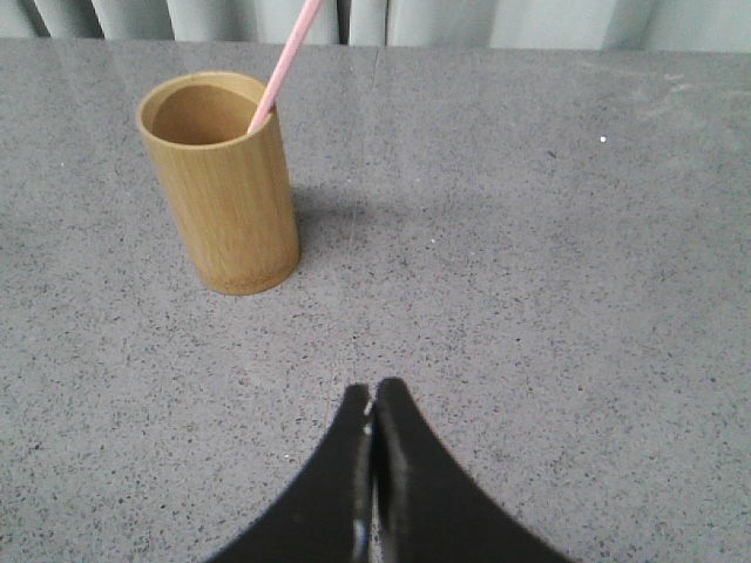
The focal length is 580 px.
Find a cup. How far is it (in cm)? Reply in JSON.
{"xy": [223, 175], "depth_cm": 32.4}
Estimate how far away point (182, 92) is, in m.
0.358
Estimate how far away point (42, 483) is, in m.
0.322
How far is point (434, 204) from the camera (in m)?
0.472
